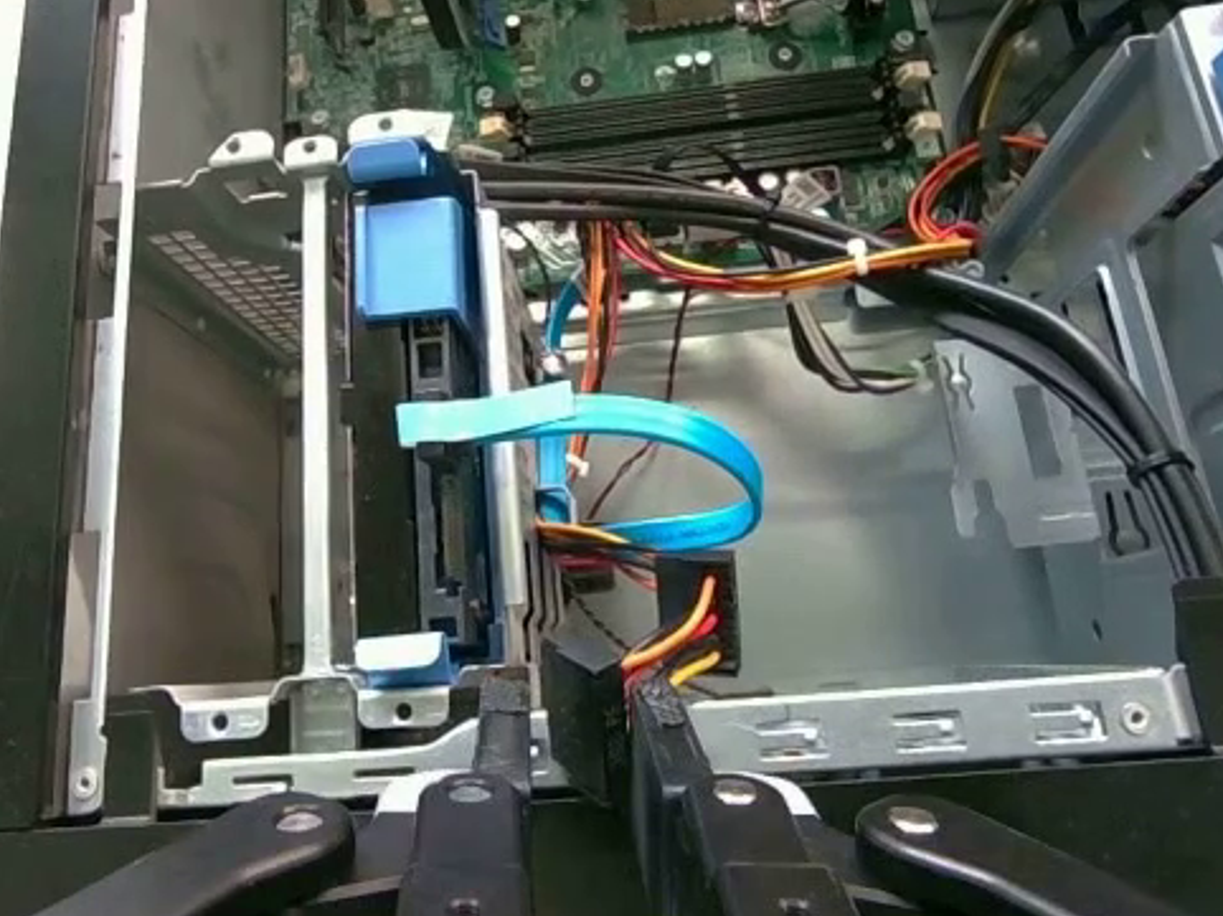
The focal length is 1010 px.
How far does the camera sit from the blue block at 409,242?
8.6 in
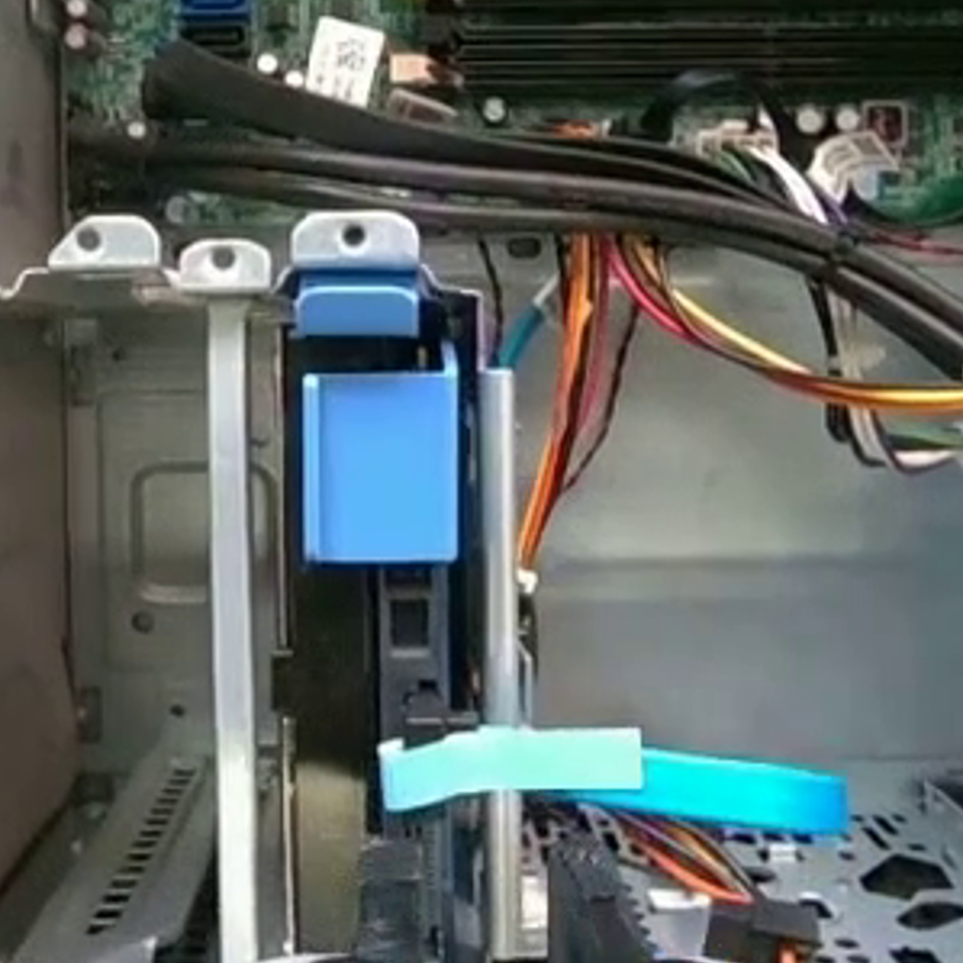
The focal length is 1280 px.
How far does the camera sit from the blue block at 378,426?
6.9 in
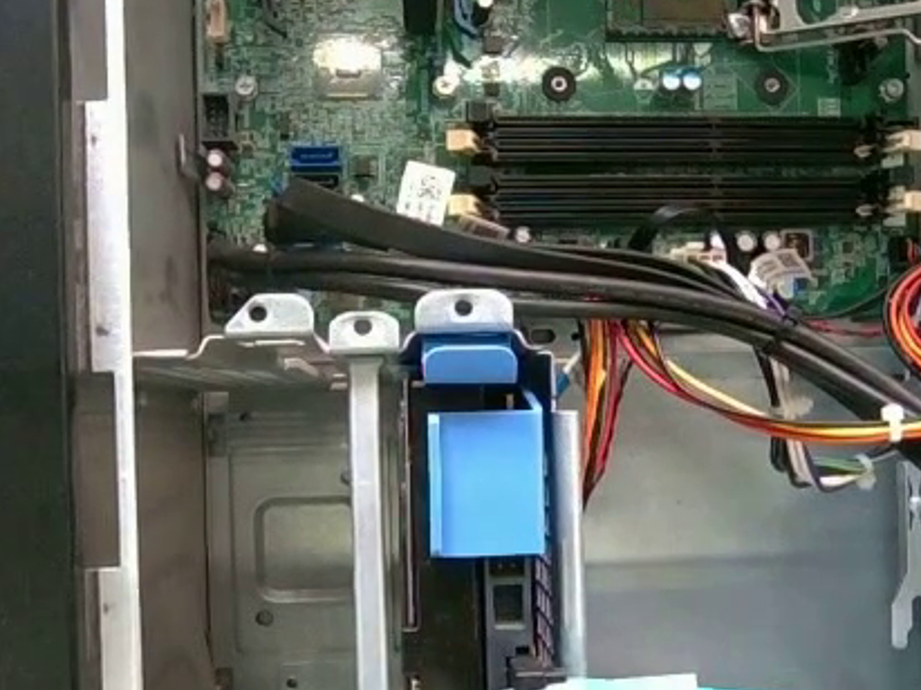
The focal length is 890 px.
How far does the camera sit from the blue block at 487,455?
6.3 in
